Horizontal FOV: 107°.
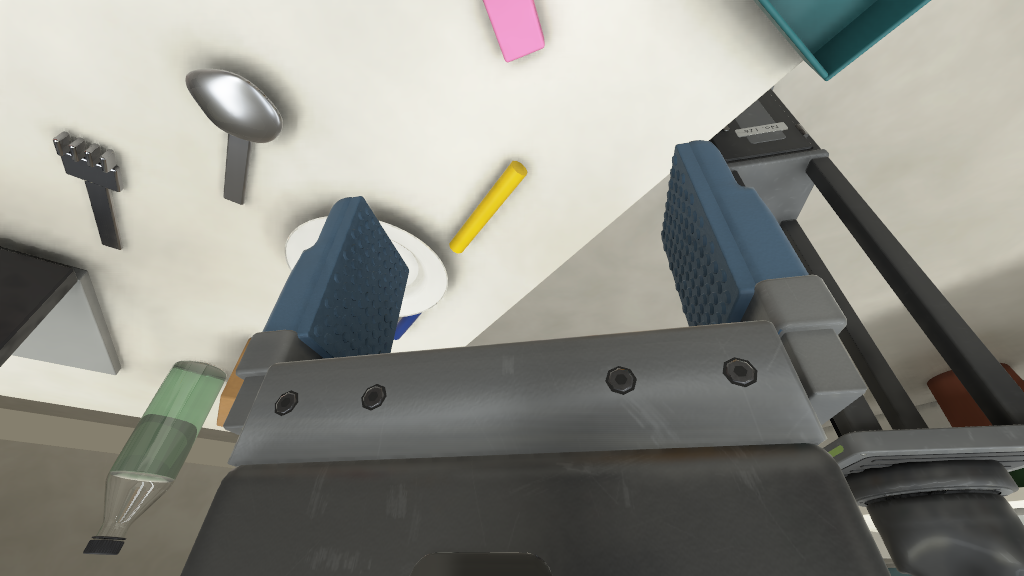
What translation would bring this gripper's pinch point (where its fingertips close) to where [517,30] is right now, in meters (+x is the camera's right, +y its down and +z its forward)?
(0.001, -0.127, 0.095)

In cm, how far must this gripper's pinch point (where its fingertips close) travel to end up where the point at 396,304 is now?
5.3

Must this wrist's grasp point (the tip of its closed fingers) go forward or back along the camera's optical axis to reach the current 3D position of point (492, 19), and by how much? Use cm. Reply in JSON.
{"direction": "forward", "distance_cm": 9.1}

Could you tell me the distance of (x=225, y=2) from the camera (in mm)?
227

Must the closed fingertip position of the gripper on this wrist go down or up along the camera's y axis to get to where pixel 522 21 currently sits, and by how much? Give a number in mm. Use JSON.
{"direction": "up", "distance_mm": 129}

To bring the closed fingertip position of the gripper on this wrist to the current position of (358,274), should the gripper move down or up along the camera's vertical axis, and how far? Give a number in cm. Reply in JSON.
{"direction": "down", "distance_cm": 2.0}

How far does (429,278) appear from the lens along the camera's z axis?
15.92 inches

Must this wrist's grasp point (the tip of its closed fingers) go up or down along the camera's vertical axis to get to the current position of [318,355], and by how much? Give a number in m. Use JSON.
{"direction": "down", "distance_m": 0.041}

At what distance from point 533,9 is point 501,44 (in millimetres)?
26

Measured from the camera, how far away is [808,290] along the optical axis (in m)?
0.07

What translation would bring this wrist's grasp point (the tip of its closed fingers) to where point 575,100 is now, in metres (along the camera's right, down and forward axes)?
(0.042, -0.108, 0.141)

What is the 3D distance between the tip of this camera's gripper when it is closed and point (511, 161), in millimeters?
197

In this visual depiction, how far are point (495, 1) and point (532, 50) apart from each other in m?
0.03

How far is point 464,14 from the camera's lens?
0.754 ft

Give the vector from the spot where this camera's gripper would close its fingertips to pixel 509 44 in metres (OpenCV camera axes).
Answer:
(-0.004, -0.122, 0.101)

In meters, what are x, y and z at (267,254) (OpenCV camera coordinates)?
(-0.257, -0.035, 0.403)

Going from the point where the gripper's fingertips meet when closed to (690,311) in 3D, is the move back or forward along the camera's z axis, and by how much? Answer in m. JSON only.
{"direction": "back", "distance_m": 0.022}

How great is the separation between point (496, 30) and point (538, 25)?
0.03 metres

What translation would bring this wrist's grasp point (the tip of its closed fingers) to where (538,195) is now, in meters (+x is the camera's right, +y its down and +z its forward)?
(0.021, -0.057, 0.207)

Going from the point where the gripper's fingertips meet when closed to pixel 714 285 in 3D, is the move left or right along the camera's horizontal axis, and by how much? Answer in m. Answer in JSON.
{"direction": "right", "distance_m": 0.043}
